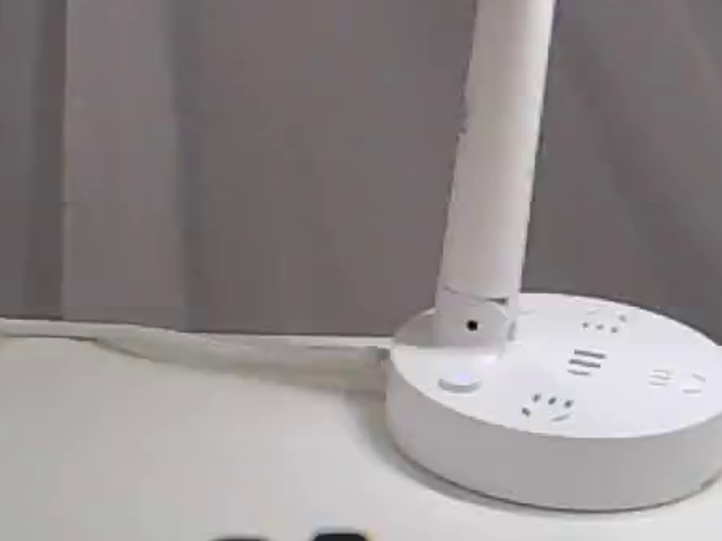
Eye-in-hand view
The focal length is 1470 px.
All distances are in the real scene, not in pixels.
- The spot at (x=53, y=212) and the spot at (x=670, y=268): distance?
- Going straight from the spot at (x=53, y=212) to the spot at (x=670, y=268) covers 60 centimeters.
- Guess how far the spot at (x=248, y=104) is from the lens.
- The camera depth at the spot at (x=248, y=104) is 137 centimeters.
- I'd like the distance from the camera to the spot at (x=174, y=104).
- The distance between the lens and the spot at (x=174, y=104) is 137 centimeters.
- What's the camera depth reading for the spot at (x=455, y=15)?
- The spot at (x=455, y=15) lies at roughly 133 centimeters from the camera.
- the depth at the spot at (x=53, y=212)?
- The z-distance from the camera to the spot at (x=53, y=212) is 141 centimeters.
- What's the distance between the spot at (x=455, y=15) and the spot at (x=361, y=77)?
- A straight line from the spot at (x=455, y=15) to the spot at (x=361, y=77) would be 10 centimeters long.
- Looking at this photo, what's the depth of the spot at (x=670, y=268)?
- Seen from the camera, the spot at (x=670, y=268) lies at a depth of 145 centimeters.
